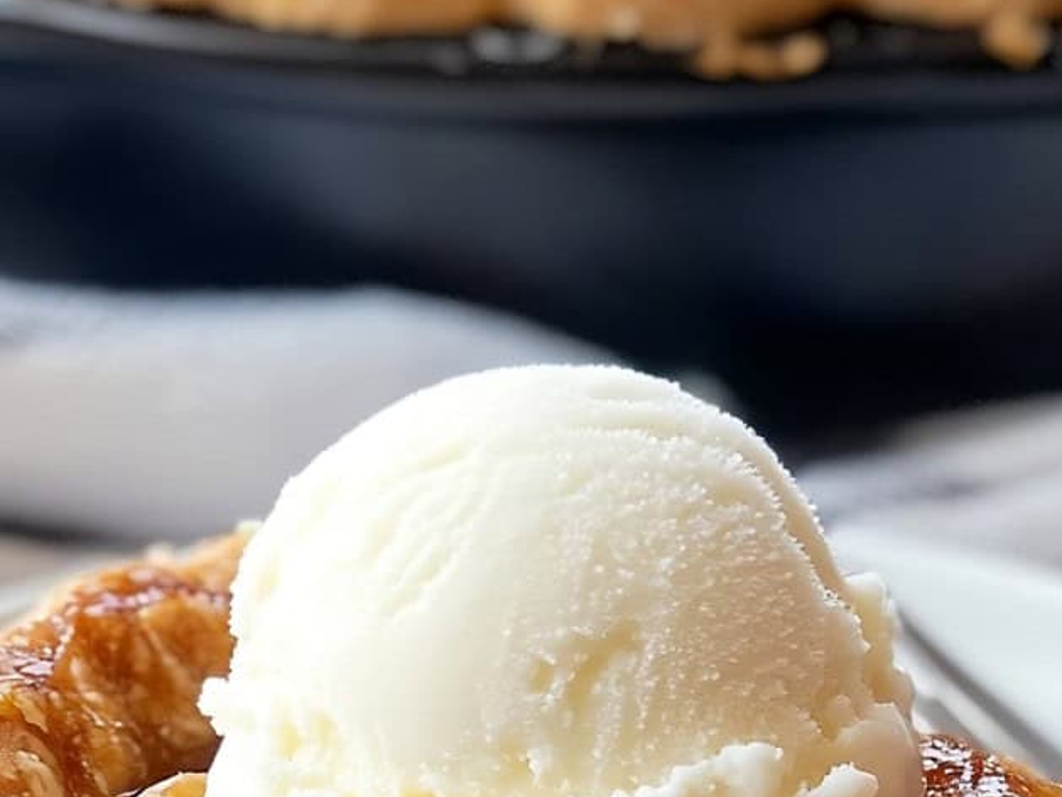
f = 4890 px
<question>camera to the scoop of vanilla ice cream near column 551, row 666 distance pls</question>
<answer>39.6 cm.</answer>
